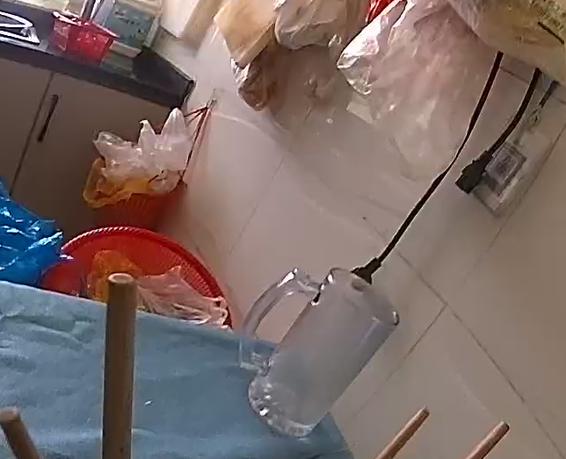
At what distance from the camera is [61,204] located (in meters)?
1.353

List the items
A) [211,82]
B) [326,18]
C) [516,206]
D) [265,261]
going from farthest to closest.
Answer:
1. [211,82]
2. [265,261]
3. [326,18]
4. [516,206]

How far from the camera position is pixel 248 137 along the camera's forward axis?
1.101 meters

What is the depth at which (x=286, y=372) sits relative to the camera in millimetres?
495

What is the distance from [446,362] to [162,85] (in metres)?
1.055

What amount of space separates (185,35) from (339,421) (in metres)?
1.113

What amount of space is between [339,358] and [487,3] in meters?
0.414

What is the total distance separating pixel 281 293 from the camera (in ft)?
1.565

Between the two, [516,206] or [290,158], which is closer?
[516,206]

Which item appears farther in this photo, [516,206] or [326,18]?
[326,18]

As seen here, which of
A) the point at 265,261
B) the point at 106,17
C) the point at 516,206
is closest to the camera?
the point at 516,206

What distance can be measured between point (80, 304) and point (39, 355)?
9.5cm

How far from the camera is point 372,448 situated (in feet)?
2.186

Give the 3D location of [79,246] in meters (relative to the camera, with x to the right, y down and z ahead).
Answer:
(-0.328, 0.022, 0.837)

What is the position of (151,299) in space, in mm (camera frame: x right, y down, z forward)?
(-220, 117, 883)

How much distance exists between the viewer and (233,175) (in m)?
1.105

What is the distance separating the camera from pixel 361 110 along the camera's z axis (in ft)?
2.838

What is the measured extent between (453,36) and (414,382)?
17.48 inches

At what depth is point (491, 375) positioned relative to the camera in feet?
1.896

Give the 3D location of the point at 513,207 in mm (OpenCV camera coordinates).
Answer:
(282, -41, 618)

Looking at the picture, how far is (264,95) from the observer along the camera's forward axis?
40.68 inches

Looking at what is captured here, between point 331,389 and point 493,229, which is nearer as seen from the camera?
point 331,389

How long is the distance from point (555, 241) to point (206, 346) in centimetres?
41.5
